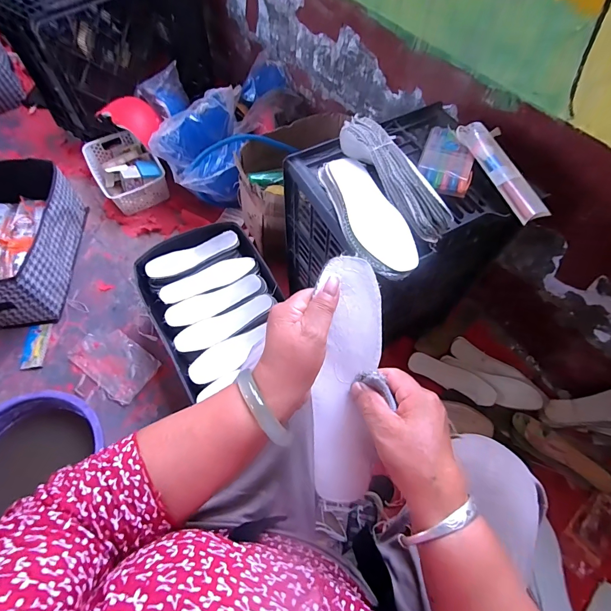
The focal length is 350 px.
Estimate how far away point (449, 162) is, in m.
0.556
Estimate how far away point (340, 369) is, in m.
0.328
